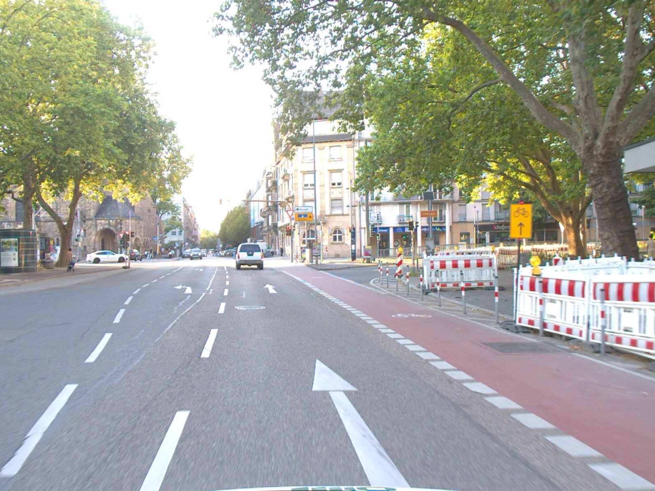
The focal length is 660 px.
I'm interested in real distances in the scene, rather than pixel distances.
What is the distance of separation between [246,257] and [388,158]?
11.6m

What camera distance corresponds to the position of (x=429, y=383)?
747cm

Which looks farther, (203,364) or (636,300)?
(636,300)

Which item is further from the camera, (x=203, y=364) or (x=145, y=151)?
(x=145, y=151)

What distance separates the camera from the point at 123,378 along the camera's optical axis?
24.4 ft

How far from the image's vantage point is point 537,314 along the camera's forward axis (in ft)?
39.5

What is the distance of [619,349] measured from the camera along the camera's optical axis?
32.9ft

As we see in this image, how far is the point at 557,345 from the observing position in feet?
33.5

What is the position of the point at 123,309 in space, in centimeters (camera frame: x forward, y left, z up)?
(1531, 475, -143)

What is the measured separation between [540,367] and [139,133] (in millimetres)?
41104

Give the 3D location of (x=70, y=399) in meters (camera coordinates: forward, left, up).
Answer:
(6.48, 2.55, -1.45)

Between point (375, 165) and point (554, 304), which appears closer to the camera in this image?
point (554, 304)

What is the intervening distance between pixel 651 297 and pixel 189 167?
2085 inches

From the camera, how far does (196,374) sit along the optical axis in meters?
7.87

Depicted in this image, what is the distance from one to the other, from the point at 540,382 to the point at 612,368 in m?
1.52

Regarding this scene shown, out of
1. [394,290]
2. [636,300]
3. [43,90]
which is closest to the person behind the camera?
[636,300]

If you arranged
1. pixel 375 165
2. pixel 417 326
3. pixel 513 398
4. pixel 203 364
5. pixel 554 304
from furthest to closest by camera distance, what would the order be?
pixel 375 165
pixel 417 326
pixel 554 304
pixel 203 364
pixel 513 398

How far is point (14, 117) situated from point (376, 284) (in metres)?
19.5

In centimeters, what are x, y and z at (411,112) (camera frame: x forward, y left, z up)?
(4459, -561, 851)

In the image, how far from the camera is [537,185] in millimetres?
43950

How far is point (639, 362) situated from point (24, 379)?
7.77m

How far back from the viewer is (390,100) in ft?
126

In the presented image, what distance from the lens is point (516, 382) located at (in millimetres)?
7657
